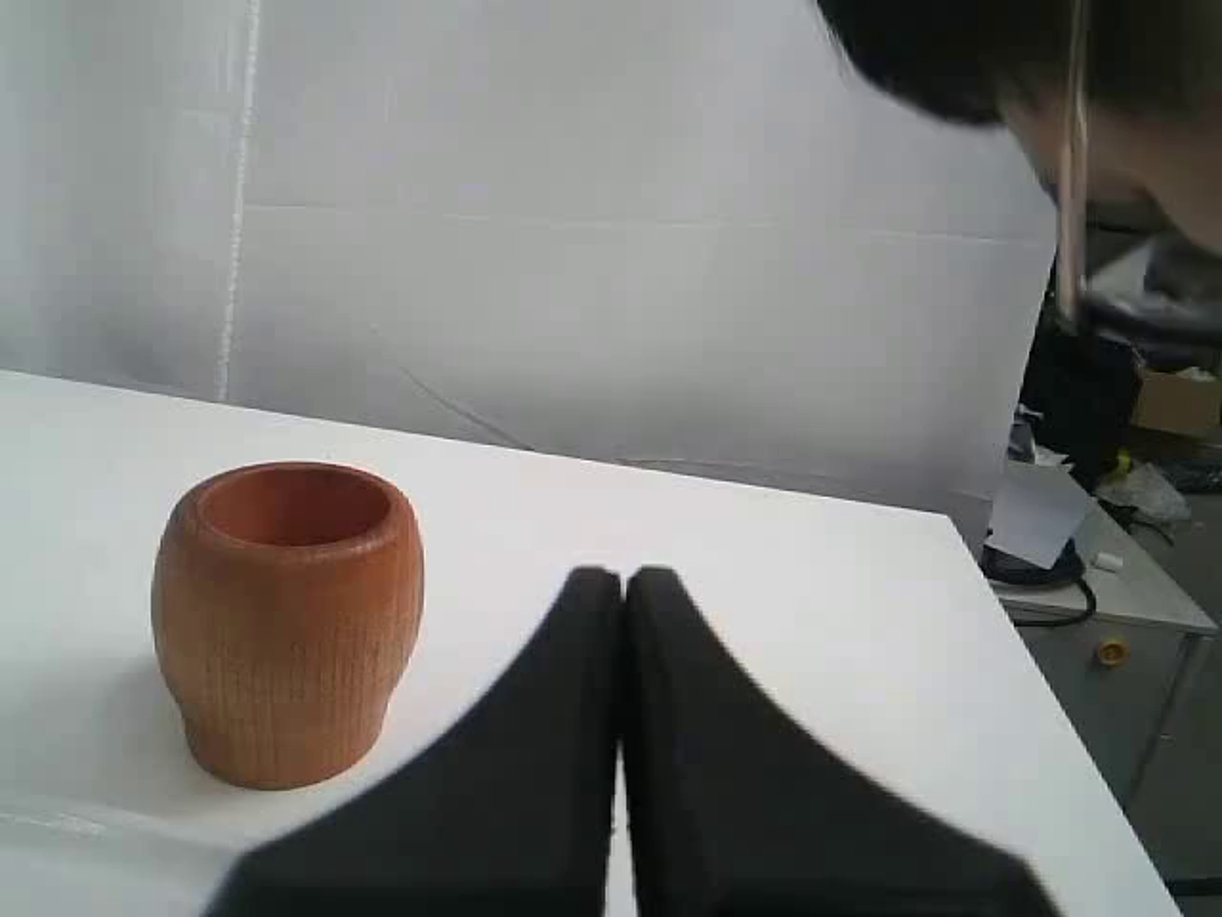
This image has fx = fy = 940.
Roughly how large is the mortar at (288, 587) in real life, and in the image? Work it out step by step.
Physical size ~ 13.4 cm
Edge pixels: (288, 463), (288, 788)
Size in the image = 788 - 463 = 325 px
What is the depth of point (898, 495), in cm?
81.8
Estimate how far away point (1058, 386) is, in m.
3.207
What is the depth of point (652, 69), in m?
0.727
